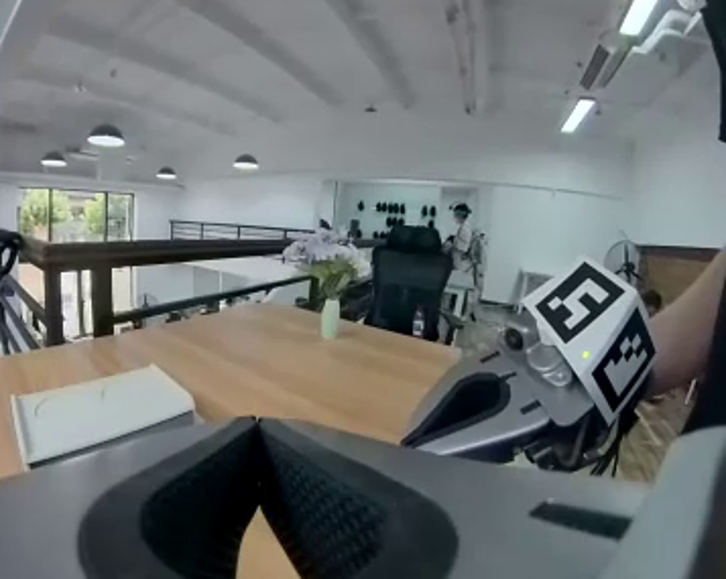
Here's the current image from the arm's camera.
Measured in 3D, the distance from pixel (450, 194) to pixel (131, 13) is 566.3cm.
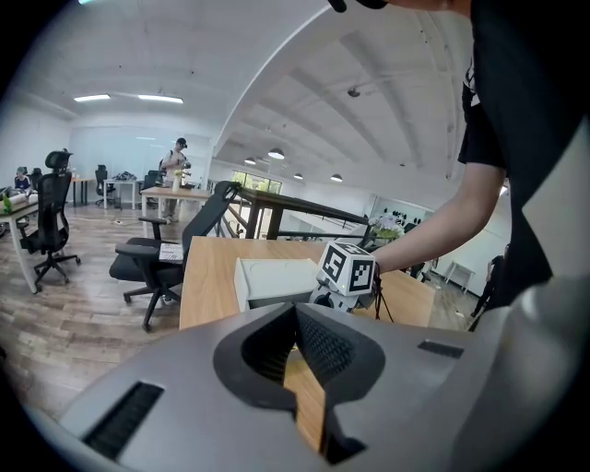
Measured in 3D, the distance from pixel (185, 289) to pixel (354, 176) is 634.9cm.
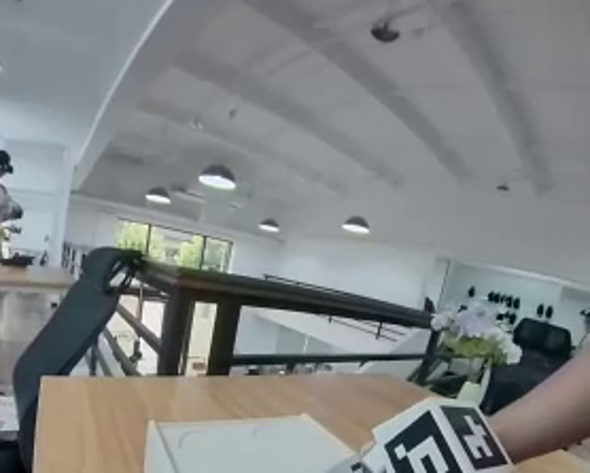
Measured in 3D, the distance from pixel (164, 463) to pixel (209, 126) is 573.6cm.
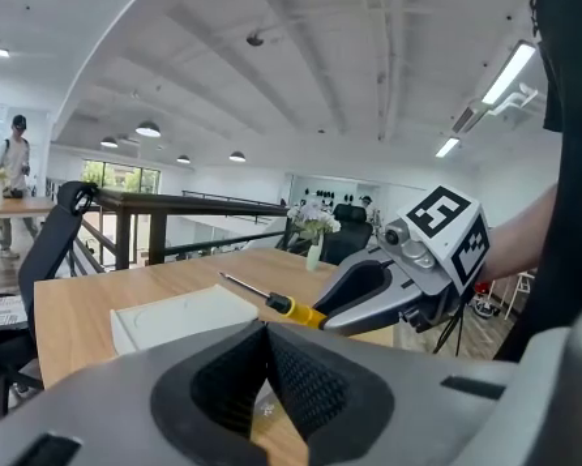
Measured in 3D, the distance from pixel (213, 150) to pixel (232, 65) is 328.0cm.
